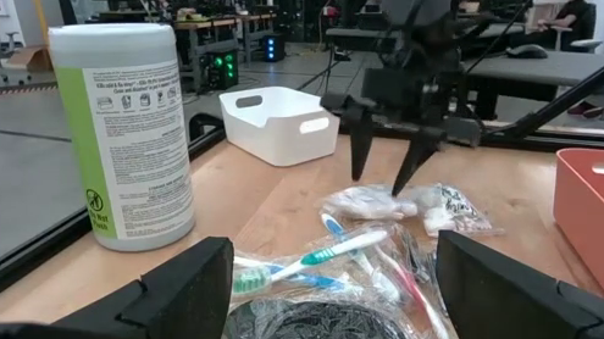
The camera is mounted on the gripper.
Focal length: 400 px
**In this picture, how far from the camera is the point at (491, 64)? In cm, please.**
113.5 centimeters

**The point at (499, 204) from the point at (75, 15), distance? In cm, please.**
553.8 centimeters

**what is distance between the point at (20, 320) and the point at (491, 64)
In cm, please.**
120.3 centimeters

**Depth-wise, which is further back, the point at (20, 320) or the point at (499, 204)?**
The point at (499, 204)

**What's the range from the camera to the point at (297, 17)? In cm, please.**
503.3 centimeters

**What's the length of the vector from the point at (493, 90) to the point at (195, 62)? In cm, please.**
390.5 centimeters

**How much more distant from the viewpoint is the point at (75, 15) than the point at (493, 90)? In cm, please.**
369.1 centimeters

